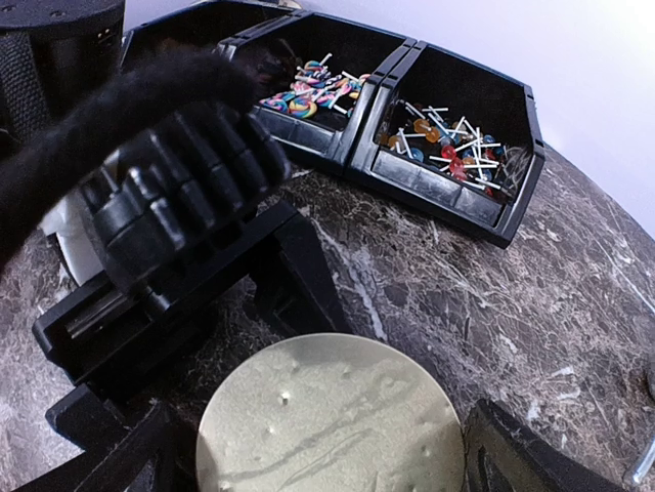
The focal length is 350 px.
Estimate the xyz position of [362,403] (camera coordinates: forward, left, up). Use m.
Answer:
(0.101, -0.014, -0.048)

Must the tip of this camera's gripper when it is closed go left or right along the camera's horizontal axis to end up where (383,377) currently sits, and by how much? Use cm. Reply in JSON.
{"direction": "right", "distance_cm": 2.1}

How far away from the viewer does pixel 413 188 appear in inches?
8.71

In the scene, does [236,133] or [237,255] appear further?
[237,255]

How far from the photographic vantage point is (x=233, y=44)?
0.234 meters

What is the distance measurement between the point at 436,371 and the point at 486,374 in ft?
0.109

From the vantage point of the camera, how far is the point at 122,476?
0.064m

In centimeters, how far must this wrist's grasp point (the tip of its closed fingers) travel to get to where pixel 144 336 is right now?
7.5

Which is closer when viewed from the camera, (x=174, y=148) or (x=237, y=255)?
(x=174, y=148)

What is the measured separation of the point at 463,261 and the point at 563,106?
0.315m

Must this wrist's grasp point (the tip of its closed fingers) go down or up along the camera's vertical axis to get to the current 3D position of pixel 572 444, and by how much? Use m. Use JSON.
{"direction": "down", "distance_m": 0.070}

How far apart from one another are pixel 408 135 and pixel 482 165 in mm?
74

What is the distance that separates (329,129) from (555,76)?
347 millimetres

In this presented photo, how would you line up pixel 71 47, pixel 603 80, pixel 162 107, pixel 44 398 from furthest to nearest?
pixel 603 80, pixel 44 398, pixel 71 47, pixel 162 107

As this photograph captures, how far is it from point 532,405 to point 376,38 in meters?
0.338

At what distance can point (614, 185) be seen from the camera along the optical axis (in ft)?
1.122

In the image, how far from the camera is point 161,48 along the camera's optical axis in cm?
30.0

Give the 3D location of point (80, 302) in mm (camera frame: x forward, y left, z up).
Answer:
(99, 80, -19)

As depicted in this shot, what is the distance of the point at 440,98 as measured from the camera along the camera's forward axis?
12.40 inches

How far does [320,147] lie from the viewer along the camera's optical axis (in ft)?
0.758

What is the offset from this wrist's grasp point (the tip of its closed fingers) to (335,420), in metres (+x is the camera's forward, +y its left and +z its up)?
(0.003, -0.005, 0.000)

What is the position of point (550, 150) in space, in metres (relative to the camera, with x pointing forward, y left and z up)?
(0.360, -0.289, 0.119)

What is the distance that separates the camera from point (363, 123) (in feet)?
0.716

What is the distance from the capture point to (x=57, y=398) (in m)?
0.139

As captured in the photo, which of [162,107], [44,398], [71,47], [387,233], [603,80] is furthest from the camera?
[603,80]

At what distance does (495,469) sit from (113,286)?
0.441ft

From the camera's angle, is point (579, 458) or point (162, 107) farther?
point (579, 458)
